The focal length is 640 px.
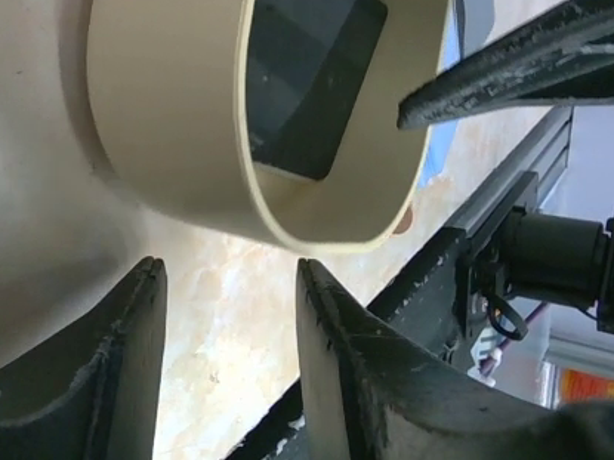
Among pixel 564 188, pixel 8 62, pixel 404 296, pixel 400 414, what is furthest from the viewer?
pixel 564 188

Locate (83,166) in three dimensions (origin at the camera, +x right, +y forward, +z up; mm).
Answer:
(-49, 134, 14)

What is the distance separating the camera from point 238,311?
0.201 m

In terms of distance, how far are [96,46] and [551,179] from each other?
636 millimetres

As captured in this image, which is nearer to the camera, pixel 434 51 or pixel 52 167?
pixel 52 167

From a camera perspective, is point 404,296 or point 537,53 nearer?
point 537,53

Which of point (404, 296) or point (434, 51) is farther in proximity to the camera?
point (404, 296)

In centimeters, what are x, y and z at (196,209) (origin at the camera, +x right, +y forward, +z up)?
(-2.3, 12.8, 0.4)

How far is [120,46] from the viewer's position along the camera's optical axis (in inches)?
4.51

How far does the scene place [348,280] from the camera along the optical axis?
272 millimetres

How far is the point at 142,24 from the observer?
111 millimetres

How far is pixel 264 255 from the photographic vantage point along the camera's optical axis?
0.209 m

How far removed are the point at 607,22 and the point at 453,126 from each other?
0.190 metres

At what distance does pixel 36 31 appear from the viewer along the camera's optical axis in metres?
0.116

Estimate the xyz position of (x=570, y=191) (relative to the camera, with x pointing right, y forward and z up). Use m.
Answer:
(0.302, 0.780, 0.046)

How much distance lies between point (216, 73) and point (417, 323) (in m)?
0.277

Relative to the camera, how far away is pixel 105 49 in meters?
0.116

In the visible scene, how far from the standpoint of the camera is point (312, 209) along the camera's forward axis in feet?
0.583

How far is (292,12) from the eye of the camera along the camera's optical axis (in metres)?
0.158

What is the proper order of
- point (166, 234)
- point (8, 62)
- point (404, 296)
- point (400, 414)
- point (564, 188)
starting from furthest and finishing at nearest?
point (564, 188) → point (404, 296) → point (166, 234) → point (8, 62) → point (400, 414)

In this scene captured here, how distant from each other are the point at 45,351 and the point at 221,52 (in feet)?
0.180

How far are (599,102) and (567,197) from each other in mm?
665

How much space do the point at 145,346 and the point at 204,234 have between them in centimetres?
7.3
